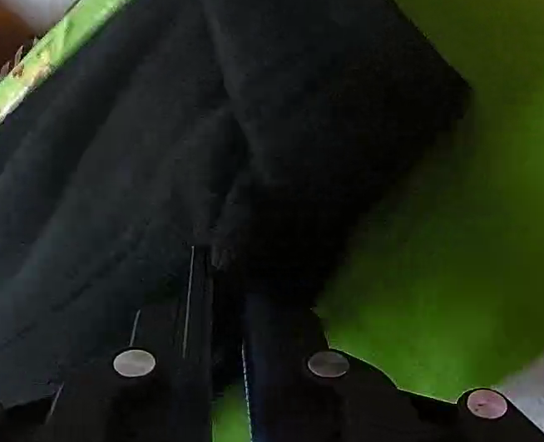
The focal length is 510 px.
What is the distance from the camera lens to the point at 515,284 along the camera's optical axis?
109mm

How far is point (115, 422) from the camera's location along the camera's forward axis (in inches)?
2.75

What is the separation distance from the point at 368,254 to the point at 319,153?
0.030m

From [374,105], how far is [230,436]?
96mm

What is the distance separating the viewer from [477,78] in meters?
0.145

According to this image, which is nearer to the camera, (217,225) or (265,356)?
(265,356)

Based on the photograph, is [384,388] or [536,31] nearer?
[384,388]

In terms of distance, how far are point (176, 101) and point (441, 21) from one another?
0.326 feet

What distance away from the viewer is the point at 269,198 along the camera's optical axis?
131mm

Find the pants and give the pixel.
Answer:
(126, 119)

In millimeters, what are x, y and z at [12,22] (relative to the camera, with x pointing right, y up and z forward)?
(-885, 664, 1494)

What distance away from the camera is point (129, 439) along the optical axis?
6.9 centimetres

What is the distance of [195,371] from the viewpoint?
0.276 feet

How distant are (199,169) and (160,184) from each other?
16 mm

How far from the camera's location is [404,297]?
12.4cm

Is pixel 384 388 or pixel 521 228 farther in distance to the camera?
pixel 521 228

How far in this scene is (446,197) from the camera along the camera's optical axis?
131 mm

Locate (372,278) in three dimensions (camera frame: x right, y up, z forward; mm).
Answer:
(26, -15, 133)
